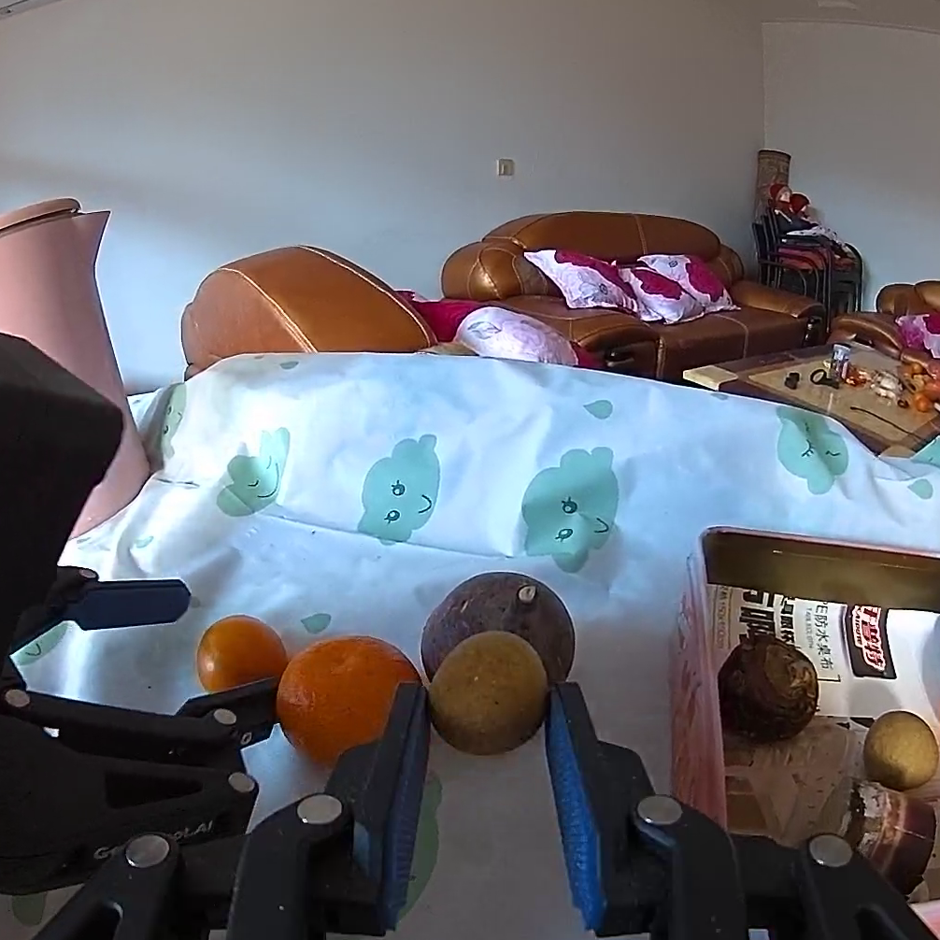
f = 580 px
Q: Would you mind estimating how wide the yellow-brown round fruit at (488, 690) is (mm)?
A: 24 mm
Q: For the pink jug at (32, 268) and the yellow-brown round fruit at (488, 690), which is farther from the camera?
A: the pink jug
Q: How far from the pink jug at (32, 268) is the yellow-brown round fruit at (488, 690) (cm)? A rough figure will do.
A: 35 cm
